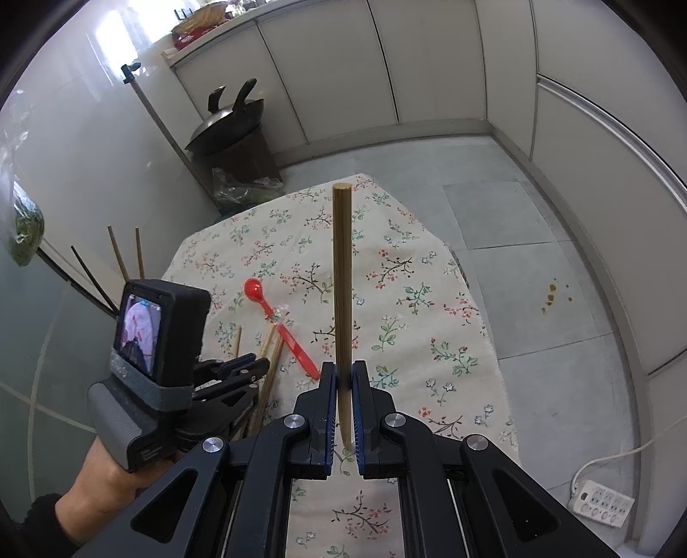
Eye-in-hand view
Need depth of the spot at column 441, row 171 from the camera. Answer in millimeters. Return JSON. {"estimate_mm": 817}
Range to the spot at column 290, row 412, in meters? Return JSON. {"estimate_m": 0.26}
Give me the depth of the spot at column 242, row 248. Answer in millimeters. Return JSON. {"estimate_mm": 423}
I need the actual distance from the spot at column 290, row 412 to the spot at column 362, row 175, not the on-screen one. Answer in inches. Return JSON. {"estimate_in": 16}
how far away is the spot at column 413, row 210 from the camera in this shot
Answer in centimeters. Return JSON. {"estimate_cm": 75}
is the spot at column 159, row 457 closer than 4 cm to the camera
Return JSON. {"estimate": false}
